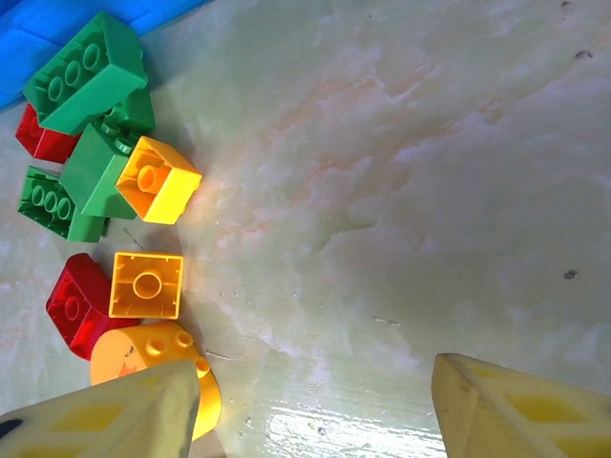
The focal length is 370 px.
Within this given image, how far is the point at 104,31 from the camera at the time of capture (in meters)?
0.175

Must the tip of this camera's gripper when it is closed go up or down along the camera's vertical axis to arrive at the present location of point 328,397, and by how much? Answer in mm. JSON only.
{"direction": "down", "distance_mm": 33}

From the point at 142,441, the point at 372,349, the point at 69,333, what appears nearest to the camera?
the point at 142,441

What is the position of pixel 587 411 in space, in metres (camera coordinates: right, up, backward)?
(0.048, -0.031, -0.063)

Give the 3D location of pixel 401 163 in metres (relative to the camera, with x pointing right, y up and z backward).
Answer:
(0.037, 0.026, -0.146)

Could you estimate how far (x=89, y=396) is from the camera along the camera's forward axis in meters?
0.072

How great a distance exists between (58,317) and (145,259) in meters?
0.077

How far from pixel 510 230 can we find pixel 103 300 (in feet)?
0.661

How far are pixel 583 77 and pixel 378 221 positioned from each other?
8.3 centimetres

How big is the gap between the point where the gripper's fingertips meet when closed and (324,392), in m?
0.070

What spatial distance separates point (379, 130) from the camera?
15.1 centimetres

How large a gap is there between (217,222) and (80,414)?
0.125 meters

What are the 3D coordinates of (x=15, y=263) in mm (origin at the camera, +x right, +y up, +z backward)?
(-224, -26, -281)

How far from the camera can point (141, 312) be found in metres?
0.181

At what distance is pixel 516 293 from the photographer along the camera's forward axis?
0.124 meters

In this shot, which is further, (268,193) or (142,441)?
(268,193)

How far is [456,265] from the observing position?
0.439ft

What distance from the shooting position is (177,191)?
7.28 inches

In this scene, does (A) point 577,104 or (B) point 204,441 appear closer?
(A) point 577,104

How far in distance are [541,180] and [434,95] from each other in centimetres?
4.9

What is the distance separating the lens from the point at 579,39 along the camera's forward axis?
121 millimetres

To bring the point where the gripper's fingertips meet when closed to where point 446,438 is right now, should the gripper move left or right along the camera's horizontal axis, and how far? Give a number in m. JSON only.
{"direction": "right", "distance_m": 0.030}

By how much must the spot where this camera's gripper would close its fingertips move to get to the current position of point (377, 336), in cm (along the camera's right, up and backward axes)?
(2.5, -0.5, -5.3)

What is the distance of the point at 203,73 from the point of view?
201 mm

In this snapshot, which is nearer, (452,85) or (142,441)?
(142,441)

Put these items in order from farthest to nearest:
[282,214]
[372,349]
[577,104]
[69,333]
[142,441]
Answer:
[69,333]
[282,214]
[372,349]
[577,104]
[142,441]

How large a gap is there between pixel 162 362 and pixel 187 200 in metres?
0.082
